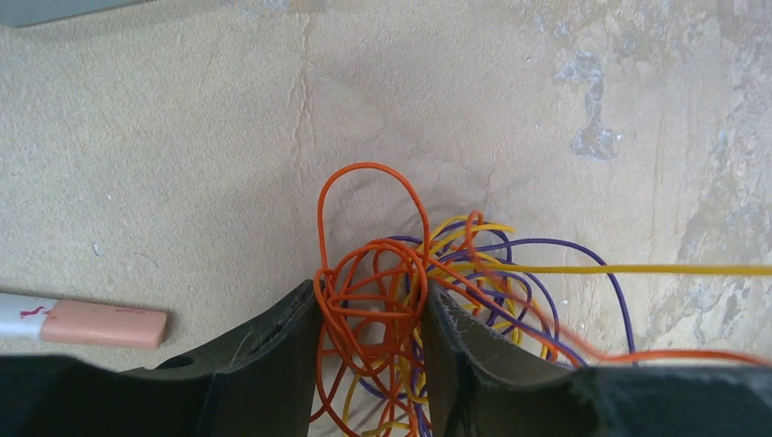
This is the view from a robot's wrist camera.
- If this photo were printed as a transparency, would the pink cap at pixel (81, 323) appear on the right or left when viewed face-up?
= left
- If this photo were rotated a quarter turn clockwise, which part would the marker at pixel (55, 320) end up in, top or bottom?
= top
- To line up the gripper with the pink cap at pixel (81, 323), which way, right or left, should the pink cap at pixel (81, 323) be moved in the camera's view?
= right
